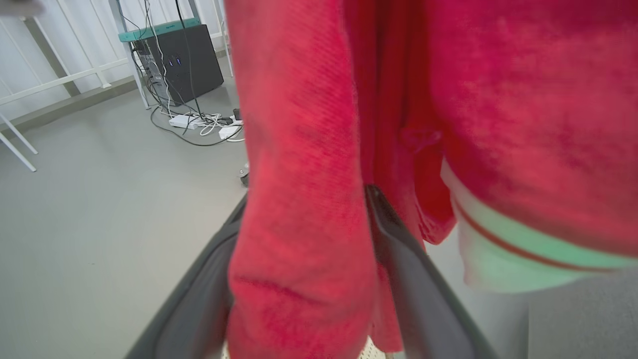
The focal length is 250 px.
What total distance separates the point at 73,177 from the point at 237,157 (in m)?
0.83

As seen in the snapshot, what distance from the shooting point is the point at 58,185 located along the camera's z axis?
42.90 inches

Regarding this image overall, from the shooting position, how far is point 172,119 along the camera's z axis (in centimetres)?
149.3

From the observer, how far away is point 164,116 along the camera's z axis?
1.61 meters

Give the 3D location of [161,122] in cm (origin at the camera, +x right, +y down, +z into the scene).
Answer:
(-98.5, -34.1, 151.8)

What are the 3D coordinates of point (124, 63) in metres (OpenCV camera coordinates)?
(-1.749, -1.033, 2.136)

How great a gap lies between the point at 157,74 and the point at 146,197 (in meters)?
1.11

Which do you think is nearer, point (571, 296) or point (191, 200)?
point (571, 296)

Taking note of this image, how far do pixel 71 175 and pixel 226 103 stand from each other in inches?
38.14

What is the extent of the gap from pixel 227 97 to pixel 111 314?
5.300 feet

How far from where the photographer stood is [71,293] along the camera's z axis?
64.1cm

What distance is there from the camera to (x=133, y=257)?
72.5cm

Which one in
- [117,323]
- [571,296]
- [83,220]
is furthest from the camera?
[83,220]

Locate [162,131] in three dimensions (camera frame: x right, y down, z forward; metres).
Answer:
(-0.915, -0.269, 1.421)

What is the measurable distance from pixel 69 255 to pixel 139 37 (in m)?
1.26

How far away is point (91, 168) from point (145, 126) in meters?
0.44

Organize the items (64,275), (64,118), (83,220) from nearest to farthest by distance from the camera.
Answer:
(64,275) < (83,220) < (64,118)

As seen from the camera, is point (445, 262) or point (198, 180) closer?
point (445, 262)

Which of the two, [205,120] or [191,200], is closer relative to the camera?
[191,200]

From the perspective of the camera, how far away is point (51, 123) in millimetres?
1811

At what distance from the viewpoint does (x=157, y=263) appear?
0.70 metres

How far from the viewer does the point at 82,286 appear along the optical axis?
2.154ft

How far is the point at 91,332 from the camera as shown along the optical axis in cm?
55.4
